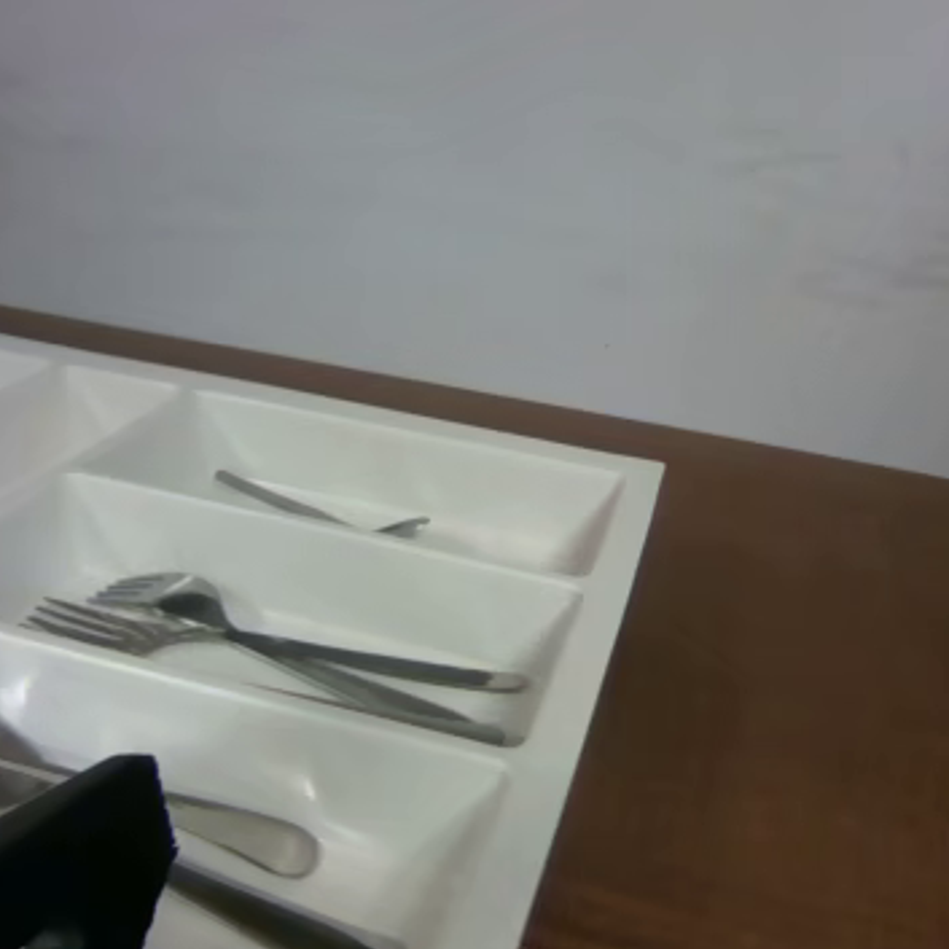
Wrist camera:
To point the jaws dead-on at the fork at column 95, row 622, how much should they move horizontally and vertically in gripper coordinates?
Move 8.1 inches to the left and 5.4 inches down.

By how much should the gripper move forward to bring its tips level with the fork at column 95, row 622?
Around 9.4 inches to go.

